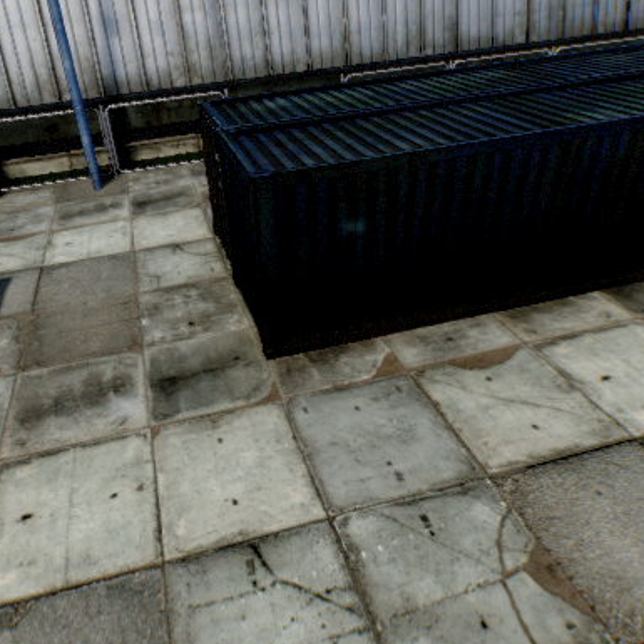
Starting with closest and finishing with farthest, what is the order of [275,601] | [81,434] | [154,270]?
[275,601]
[81,434]
[154,270]

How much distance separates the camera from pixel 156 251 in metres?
11.8

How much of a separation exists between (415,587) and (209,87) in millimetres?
17098

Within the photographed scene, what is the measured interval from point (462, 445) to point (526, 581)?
1768mm

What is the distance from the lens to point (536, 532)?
6123 millimetres

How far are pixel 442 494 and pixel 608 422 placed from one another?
258cm

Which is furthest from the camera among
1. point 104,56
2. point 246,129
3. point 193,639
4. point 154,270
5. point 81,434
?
point 104,56

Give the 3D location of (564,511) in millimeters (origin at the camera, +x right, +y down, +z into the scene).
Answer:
(2595, 2064, 6357)

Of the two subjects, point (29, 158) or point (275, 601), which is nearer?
point (275, 601)

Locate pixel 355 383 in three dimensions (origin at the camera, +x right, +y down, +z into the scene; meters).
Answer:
(0.43, 0.90, 8.07)

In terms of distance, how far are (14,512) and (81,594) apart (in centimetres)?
153

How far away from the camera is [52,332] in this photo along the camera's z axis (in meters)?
9.18

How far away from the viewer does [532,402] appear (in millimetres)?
7788

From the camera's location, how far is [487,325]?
366 inches

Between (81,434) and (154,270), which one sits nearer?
(81,434)

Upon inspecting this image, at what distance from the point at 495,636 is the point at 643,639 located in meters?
1.26

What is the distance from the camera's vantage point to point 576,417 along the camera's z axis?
7557 mm

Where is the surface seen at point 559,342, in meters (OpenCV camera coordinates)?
(3.61, 0.29, 8.92)

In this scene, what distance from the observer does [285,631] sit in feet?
16.9

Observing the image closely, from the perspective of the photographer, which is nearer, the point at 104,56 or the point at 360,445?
the point at 360,445

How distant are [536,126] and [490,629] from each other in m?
7.02

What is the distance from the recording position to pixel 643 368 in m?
8.39

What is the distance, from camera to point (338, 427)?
734cm
